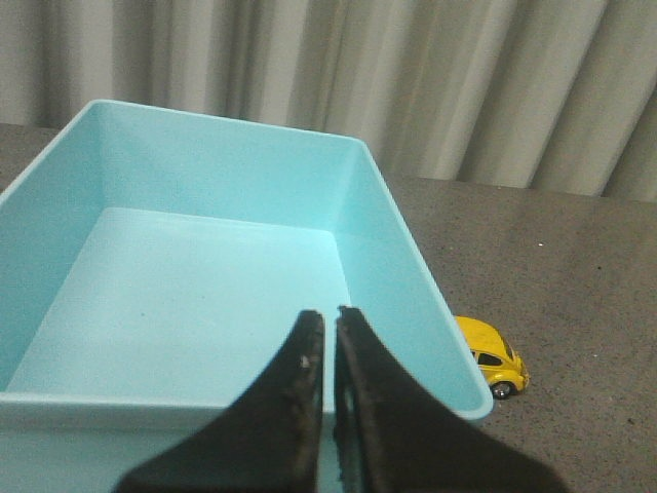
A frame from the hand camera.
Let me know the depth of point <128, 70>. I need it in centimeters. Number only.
56.8
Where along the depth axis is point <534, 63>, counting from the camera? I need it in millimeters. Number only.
672
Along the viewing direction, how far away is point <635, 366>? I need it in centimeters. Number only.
42.9
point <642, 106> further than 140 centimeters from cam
No
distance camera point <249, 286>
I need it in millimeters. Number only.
401
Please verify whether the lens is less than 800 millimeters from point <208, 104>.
Yes
